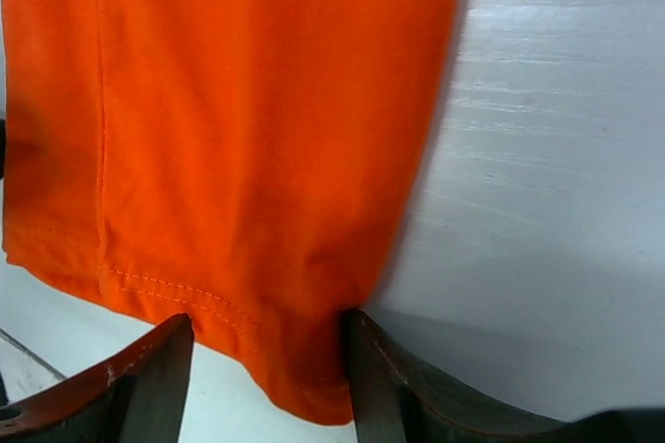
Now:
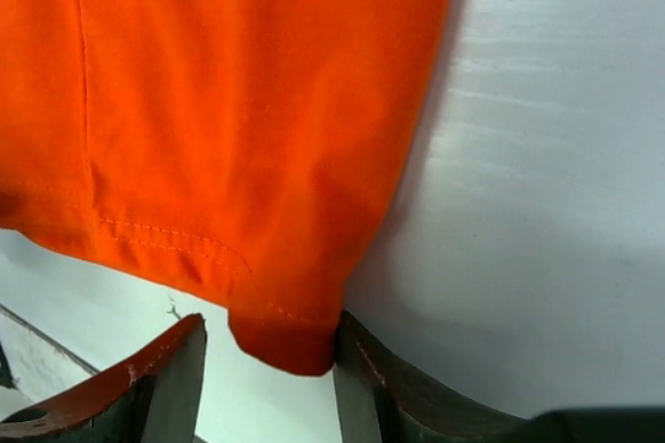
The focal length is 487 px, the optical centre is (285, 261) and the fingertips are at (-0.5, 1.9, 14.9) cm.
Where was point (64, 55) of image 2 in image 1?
[85, 119]
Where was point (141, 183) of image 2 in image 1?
[151, 240]
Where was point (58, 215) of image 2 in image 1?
[70, 261]
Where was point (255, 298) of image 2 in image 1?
[258, 351]
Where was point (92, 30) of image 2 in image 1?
[113, 104]
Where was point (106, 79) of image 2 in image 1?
[123, 148]
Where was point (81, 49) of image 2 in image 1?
[101, 119]
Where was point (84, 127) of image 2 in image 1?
[100, 186]
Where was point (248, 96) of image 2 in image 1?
[253, 170]
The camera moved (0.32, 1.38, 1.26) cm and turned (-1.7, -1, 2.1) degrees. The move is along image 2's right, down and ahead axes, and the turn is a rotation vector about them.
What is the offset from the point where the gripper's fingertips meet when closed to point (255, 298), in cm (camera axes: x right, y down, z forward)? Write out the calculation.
Match in image 1: (258, 351)
Lens distortion: small
With the camera's turn undone = (258, 351) rotated by (1.7, 1, -2.1) degrees = (270, 337)
Parallax in y = 337 - 298 = 39 px
Pixels from centre = 337 - 261 = 76 px
Depth = (focal length * move down - pixels from centre * move ahead) / parallax = (487 * 1.38 - 76 * 1.26) / 39 = (672.06 - 95.76) / 39 = 576.3 / 39 = 14.8 cm
Right of the camera = (x - centre x) * depth / focal length = (255 - 285) * 14.8 / 487 = -0.9 cm
Down from the camera = (y - centre y) * depth / focal length = (298 - 261) * 14.8 / 487 = 1.1 cm
From the fingertips = (right, down, depth) - fingertips = (-0.9, 1.1, 14.8) - (-0.5, 1.9, 14.9) = (-0.4, -0.8, -0.1) cm
Between the fingers? maybe
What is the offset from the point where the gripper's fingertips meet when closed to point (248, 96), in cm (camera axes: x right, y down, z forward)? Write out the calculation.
Match in image 1: (253, 170)
Lens distortion: small
With the camera's turn undone = (253, 170) rotated by (1.7, 1, -2.1) degrees = (258, 156)
Parallax in y = 156 - 96 = 60 px
Pixels from centre = 156 - 261 = -105 px
Depth = (focal length * move down - pixels from centre * move ahead) / parallax = (487 * 1.38 - (-105) * 1.26) / 60 = (672.06 - (-132.3)) / 60 = 804.36 / 60 = 13.4 cm
Right of the camera = (x - centre x) * depth / focal length = (248 - 285) * 13.4 / 487 = -1.0 cm
Down from the camera = (y - centre y) * depth / focal length = (96 - 261) * 13.4 / 487 = -4.5 cm
From the fingertips = (right, down, depth) - fingertips = (-1.0, -4.5, 13.4) - (-0.5, 1.9, 14.9) = (-0.5, -6.4, -1.5) cm
Between the fingers? no
